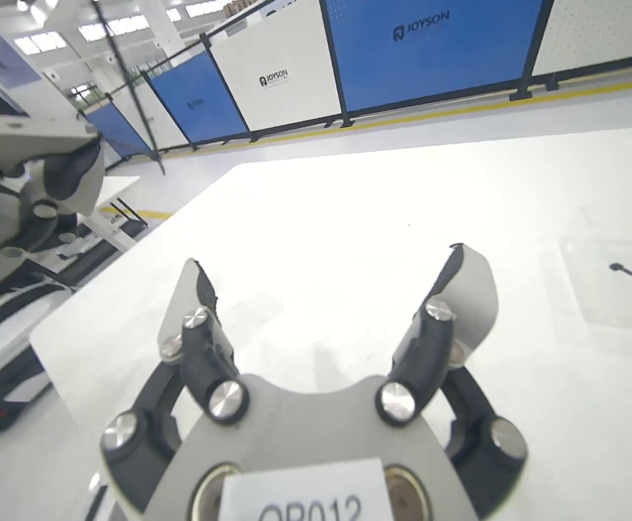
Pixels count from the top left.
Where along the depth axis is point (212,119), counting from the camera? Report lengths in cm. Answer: approx. 258 cm
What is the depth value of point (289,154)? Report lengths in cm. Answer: approx. 202 cm
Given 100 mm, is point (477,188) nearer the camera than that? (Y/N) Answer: N
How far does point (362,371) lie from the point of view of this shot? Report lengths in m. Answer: approx. 0.20 m
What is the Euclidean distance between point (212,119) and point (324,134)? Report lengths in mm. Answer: approx. 1478 mm
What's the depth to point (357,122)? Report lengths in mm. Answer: approx. 2043 mm
